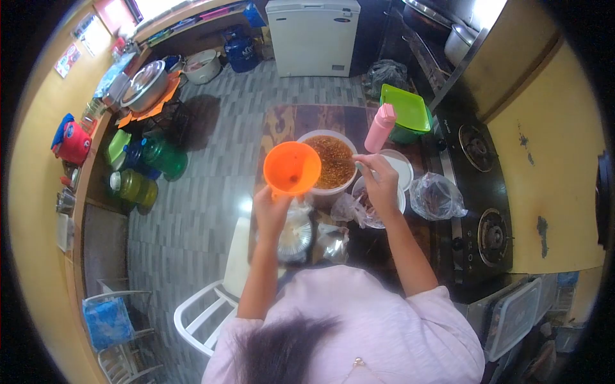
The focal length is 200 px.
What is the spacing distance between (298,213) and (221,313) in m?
0.581

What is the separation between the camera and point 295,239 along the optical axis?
24.06 inches

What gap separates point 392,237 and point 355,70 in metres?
1.798

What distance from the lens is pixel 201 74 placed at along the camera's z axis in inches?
61.00

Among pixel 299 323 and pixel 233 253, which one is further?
pixel 233 253

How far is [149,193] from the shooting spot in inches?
53.04

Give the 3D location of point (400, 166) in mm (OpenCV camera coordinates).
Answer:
(338, -125, 677)

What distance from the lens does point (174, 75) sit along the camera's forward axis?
0.991 metres

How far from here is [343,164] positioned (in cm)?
47.1

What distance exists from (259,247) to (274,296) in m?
0.113

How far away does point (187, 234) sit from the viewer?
129.6 centimetres

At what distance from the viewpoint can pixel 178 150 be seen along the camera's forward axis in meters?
1.376

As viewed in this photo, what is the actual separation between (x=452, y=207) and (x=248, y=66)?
2135 mm

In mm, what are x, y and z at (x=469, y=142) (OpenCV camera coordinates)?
(688, -245, 618)

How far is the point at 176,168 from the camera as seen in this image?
4.508 feet

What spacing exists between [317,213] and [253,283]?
1.163ft

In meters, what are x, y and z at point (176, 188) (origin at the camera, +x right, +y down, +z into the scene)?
(-1.138, -0.092, 1.395)

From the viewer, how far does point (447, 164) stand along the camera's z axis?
2.066 feet

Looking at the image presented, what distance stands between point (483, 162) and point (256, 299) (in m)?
0.962
